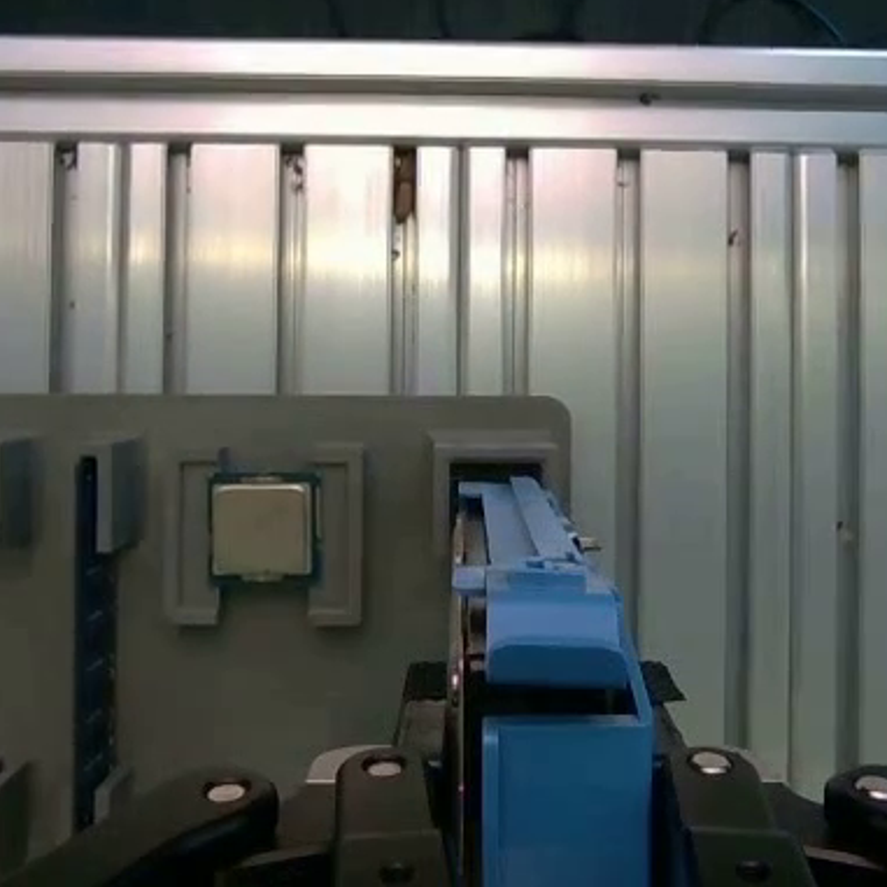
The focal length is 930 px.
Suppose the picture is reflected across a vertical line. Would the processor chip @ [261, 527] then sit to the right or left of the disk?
Right
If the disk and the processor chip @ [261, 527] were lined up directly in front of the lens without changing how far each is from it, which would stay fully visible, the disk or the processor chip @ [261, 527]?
The disk
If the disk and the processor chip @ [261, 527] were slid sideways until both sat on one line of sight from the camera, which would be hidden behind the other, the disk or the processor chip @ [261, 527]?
The processor chip
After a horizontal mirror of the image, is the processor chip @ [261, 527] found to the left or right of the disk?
Right
